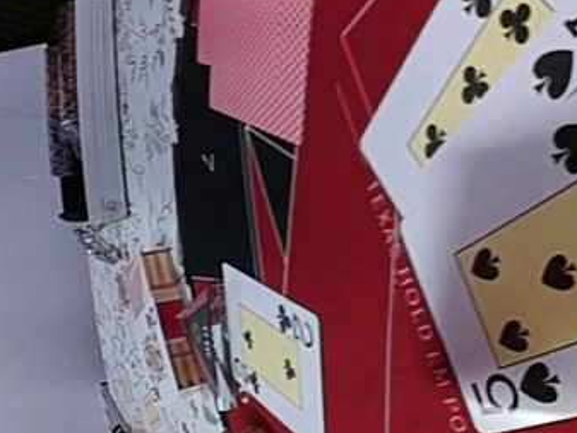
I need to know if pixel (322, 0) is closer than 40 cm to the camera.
Yep.
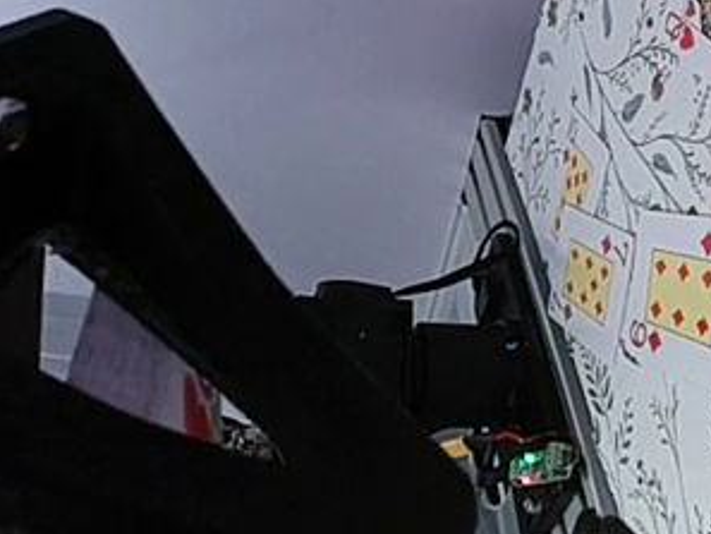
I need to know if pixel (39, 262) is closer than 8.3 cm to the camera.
Nope.
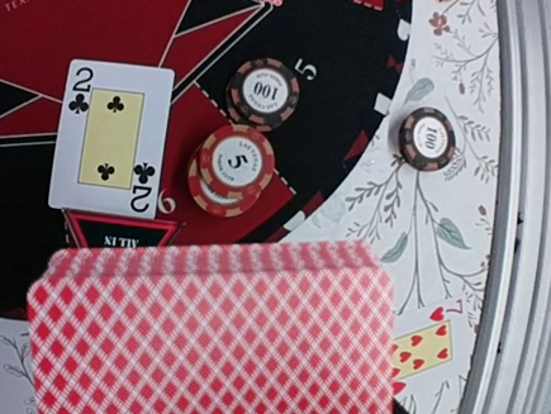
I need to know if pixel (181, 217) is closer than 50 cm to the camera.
Yep.
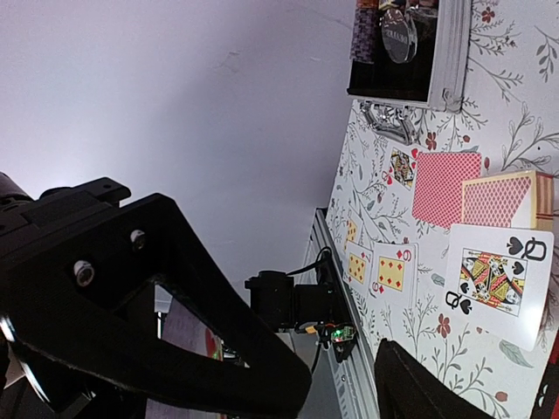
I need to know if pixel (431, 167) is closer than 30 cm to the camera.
Yep.
